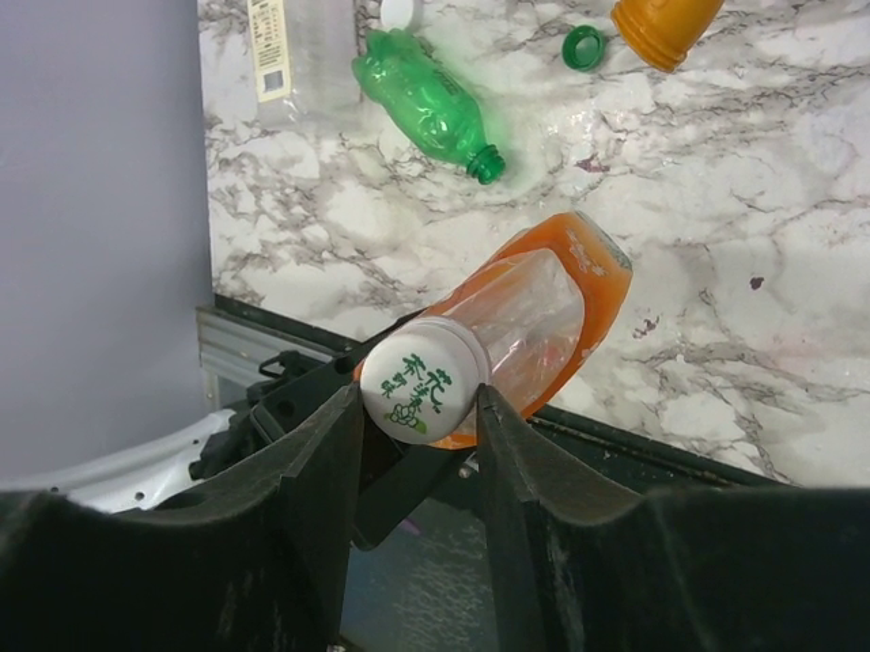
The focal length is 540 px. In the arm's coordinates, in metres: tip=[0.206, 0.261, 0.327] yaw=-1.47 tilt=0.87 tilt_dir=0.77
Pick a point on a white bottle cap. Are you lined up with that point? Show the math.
White bottle cap: at (424, 383)
Where the gripper would land, going straight down: (418, 399)
Gap right in the image ≈ 0.008 m
Gap up in the image ≈ 0.008 m
Image right, in the arm's axes = (cos(yaw), sin(yaw)) = (cos(-1.47), sin(-1.47)) = (0.101, -0.995)
Image up, in the arm's axes = (-sin(yaw), cos(yaw)) = (0.995, 0.101)
Move = gap right × image right + gap up × image up = 0.008 × (0.101, -0.995) + 0.008 × (0.995, 0.101) = (0.009, -0.007) m
Target = tip + move = (0.206, 0.261) + (0.009, -0.007) = (0.215, 0.254) m
Length of the move = √(0.009² + (-0.007)²) = 0.011 m
Lined up (within 0.02 m)? 0.011 < 0.02, so yes
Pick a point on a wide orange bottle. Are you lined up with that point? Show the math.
Wide orange bottle: at (543, 326)
Where the gripper would land, going straight down: (418, 399)
Gap right in the image ≈ 0.016 m
Gap up in the image ≈ 0.015 m
Image right, in the arm's axes = (cos(yaw), sin(yaw)) = (cos(-1.47), sin(-1.47)) = (0.101, -0.995)
Image up, in the arm's axes = (-sin(yaw), cos(yaw)) = (0.995, 0.101)
Move = gap right × image right + gap up × image up = 0.016 × (0.101, -0.995) + 0.015 × (0.995, 0.101) = (0.017, -0.014) m
Target = tip + move = (0.206, 0.261) + (0.017, -0.014) = (0.223, 0.247) m
Length of the move = √(0.017² + (-0.014)²) = 0.022 m
Lined up (within 0.02 m)? 0.022 ≥ 0.02, so no
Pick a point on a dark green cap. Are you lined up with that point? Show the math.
Dark green cap: at (586, 46)
Where the gripper would land, going straight down: (418, 399)
Gap right in the image ≈ -0.078 m, after correcting for the viewing angle (in raw pixels, the point is right of the landing spot)
Gap up in the image ≈ 0.170 m
Image right, in the arm's axes = (cos(yaw), sin(yaw)) = (cos(-1.47), sin(-1.47)) = (0.101, -0.995)
Image up, in the arm's axes = (-sin(yaw), cos(yaw)) = (0.995, 0.101)
Move = gap right × image right + gap up × image up = -0.078 × (0.101, -0.995) + 0.170 × (0.995, 0.101) = (0.161, 0.095) m
Target = tip + move = (0.206, 0.261) + (0.161, 0.095) = (0.367, 0.356) m
Length of the move = √(0.161² + 0.095²) = 0.187 m
Lined up (within 0.02 m)? 0.187 ≥ 0.02, so no
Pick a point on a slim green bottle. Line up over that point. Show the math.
Slim green bottle: at (430, 99)
Where the gripper would land, going straight down: (418, 399)
Gap right in the image ≈ -0.188 m, after correcting for the viewing angle (in raw pixels, the point is right of the landing spot)
Gap up in the image ≈ 0.139 m
Image right, in the arm's axes = (cos(yaw), sin(yaw)) = (cos(-1.47), sin(-1.47)) = (0.101, -0.995)
Image up, in the arm's axes = (-sin(yaw), cos(yaw)) = (0.995, 0.101)
Move = gap right × image right + gap up × image up = -0.188 × (0.101, -0.995) + 0.139 × (0.995, 0.101) = (0.119, 0.201) m
Target = tip + move = (0.206, 0.261) + (0.119, 0.201) = (0.325, 0.462) m
Length of the move = √(0.119² + 0.201²) = 0.234 m
Lined up to begin with (within 0.02 m)? 0.234 ≥ 0.02, so no
